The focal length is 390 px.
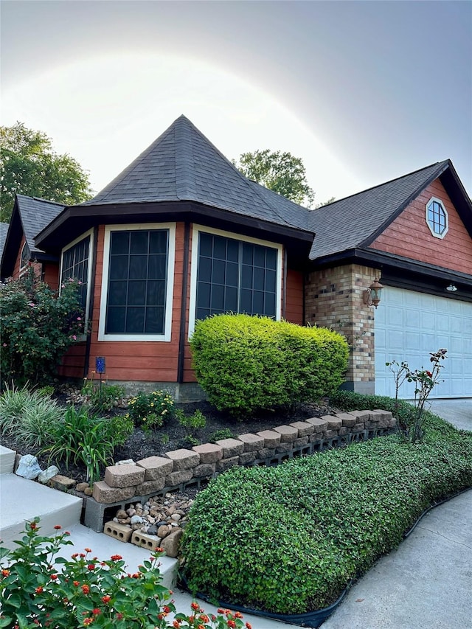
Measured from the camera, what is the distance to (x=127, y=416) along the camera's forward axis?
3.92m

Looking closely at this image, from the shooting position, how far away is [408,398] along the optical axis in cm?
828

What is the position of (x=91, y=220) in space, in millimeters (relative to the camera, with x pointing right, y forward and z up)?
(-2226, 6039, 1457)

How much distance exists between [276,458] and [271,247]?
12.3 feet

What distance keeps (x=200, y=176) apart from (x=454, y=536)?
5.82 m

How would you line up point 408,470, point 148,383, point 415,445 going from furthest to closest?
point 148,383, point 415,445, point 408,470

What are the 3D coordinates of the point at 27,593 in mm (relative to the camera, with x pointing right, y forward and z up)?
(-707, 1327, -948)

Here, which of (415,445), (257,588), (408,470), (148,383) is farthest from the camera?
(148,383)

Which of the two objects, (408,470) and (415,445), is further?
(415,445)

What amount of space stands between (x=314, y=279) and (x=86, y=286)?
4548mm

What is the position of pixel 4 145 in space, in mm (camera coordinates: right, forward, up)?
(-14103, 23859, 10302)

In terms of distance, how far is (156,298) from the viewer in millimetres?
5809

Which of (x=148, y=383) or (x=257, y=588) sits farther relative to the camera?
(x=148, y=383)

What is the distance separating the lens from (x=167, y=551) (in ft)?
8.04

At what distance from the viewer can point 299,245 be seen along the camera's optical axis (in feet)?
23.4

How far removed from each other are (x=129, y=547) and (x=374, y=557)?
1653 mm

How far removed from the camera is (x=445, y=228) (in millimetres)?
9633

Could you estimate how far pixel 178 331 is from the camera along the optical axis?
5.65m

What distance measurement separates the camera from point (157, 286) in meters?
5.83

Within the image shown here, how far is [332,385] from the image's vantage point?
5.38 metres

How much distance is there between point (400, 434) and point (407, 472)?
4.45ft

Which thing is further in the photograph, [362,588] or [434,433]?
[434,433]

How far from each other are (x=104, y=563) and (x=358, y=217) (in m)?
9.00
